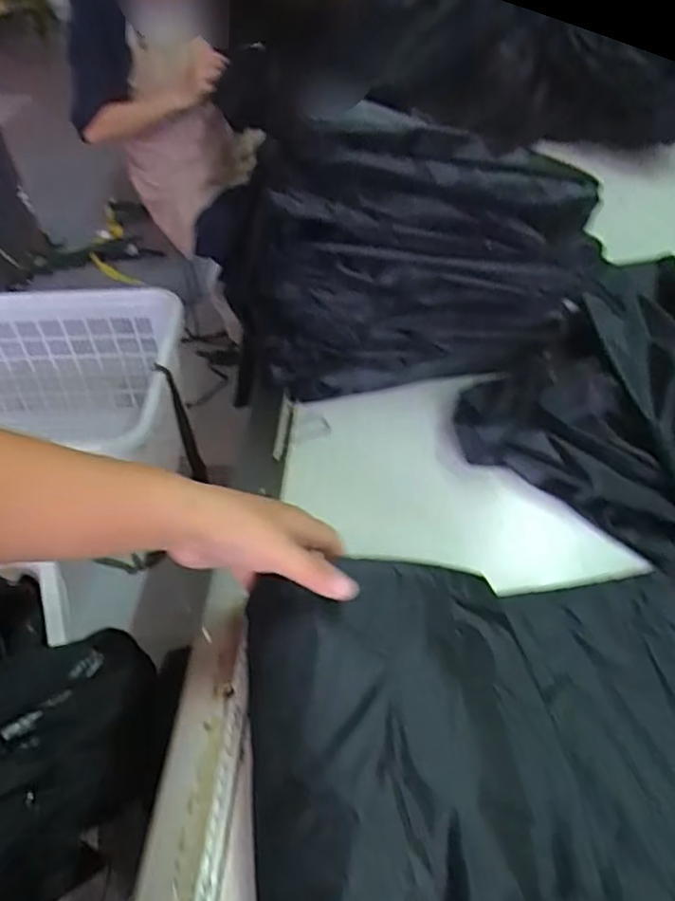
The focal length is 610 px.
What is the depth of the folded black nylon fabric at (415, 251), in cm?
59.9
